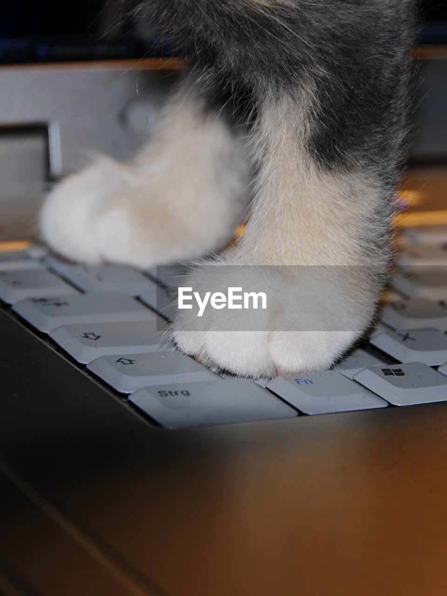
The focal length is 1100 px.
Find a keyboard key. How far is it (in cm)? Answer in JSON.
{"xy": [210, 403], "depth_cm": 15.8}
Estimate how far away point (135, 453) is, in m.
0.146
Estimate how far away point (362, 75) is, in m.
0.185
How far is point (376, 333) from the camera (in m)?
0.187
